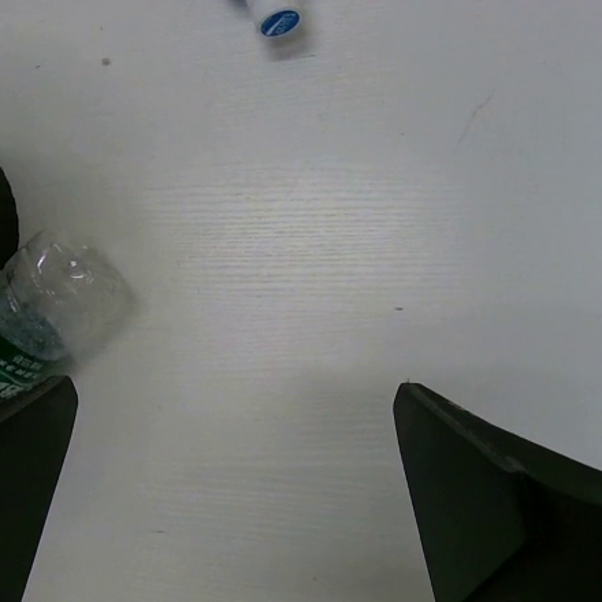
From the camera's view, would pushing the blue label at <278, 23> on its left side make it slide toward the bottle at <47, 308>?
No.

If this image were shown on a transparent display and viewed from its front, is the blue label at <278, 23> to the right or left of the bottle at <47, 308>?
Right.

